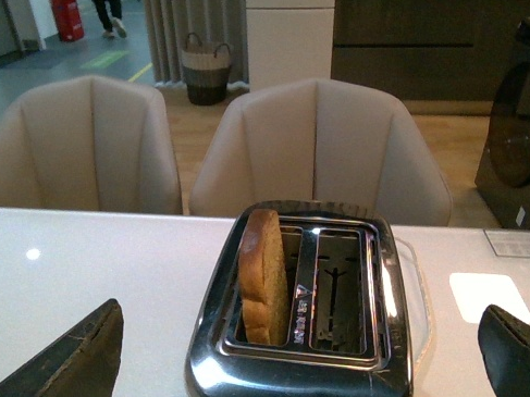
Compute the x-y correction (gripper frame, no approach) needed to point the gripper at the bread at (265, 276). 8 millimetres left, then 125 millimetres down
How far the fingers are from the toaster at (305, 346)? 203 millimetres
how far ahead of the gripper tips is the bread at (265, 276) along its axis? 179 millimetres
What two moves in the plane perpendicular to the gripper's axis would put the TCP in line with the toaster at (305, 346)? 19 millimetres right, then 150 millimetres down
